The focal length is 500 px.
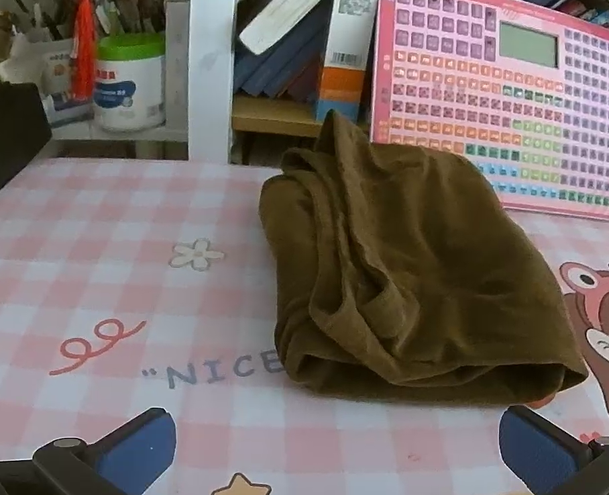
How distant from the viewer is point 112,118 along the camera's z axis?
514 millimetres

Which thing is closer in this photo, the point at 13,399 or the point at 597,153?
the point at 13,399

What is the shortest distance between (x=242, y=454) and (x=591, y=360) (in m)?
0.23

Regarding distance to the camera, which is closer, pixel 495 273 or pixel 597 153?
pixel 495 273

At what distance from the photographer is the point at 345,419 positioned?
239 mm

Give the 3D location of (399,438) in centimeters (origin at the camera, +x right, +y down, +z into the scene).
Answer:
(4.6, 9.4, 23.1)

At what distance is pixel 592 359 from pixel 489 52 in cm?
30.1

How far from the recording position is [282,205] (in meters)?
0.31

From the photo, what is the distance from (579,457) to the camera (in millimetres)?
87

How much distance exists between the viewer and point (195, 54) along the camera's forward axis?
16.63 inches

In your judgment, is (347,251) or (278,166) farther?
(278,166)

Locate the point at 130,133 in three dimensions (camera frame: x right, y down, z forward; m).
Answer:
(-0.192, -0.127, 0.521)

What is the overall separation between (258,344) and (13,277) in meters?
0.18

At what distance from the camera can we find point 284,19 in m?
0.40

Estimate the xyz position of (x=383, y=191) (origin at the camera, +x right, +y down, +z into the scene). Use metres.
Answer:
(0.052, -0.038, 0.331)

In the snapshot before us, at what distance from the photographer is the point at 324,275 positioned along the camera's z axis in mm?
248

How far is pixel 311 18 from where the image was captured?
0.46m

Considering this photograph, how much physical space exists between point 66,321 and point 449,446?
22.9cm

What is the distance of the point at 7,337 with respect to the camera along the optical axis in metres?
0.26

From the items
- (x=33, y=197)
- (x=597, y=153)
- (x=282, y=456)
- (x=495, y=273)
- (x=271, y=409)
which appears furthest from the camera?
(x=597, y=153)

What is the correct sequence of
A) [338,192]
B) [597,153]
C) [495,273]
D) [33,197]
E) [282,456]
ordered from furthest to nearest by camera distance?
[597,153], [33,197], [338,192], [495,273], [282,456]

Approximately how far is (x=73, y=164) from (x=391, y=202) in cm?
32.3

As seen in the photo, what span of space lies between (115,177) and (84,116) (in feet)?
0.47
